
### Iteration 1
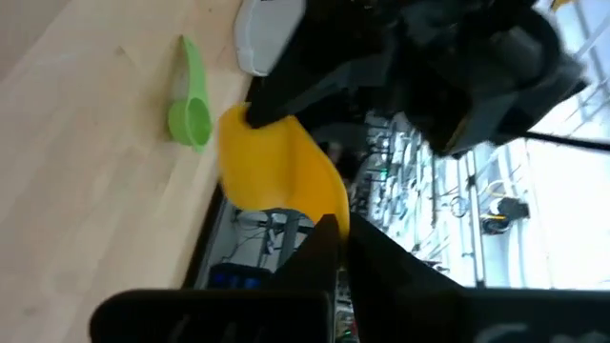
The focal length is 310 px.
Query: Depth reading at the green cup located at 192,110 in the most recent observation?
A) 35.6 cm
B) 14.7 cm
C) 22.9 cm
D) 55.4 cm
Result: A)
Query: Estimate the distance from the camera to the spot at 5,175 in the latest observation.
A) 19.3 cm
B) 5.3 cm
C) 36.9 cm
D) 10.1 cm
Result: A)

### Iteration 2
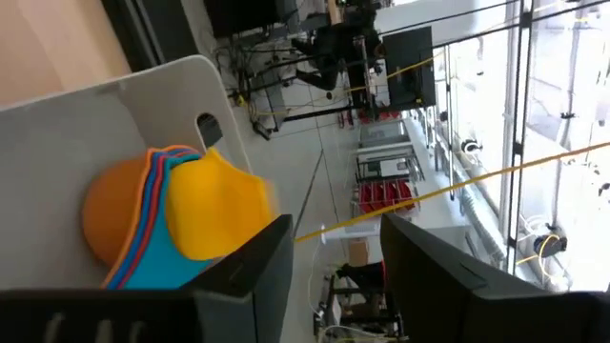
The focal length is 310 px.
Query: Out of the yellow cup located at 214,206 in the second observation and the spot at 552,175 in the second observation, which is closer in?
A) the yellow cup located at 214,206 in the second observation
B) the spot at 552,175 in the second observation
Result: A)
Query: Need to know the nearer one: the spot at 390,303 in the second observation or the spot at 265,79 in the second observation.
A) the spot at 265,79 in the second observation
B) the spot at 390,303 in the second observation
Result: A)
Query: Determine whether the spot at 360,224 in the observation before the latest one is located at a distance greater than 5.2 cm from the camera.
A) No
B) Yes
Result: B)
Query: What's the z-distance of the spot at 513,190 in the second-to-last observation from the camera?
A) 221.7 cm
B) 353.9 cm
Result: B)
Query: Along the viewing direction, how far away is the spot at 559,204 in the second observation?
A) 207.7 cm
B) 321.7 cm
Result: B)
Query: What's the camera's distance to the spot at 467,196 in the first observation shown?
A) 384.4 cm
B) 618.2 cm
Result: A)
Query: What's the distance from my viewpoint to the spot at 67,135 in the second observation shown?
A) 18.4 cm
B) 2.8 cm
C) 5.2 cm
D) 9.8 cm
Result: A)
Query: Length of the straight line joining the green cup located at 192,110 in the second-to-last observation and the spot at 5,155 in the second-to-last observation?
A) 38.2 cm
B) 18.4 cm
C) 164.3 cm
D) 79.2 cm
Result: B)
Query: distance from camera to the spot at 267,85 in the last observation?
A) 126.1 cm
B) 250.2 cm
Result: B)
